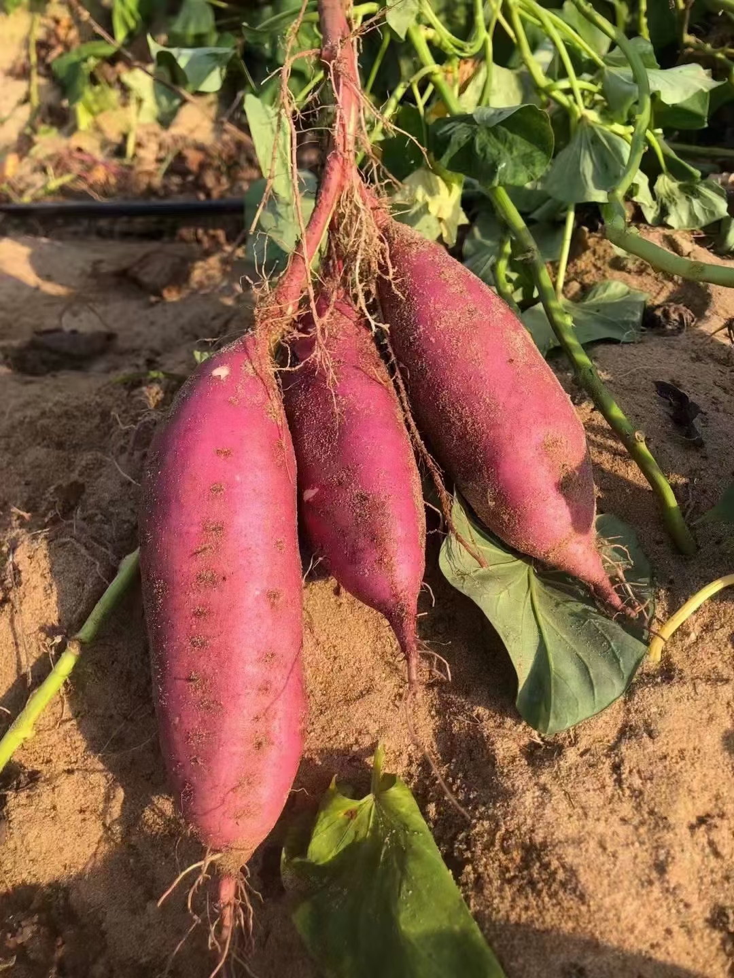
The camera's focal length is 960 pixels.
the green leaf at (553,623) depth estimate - 37 centimeters
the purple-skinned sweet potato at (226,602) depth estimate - 35 centimeters
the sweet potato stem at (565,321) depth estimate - 41 centimeters
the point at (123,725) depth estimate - 38 centimeters
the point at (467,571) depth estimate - 37 centimeters
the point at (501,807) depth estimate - 34 centimeters
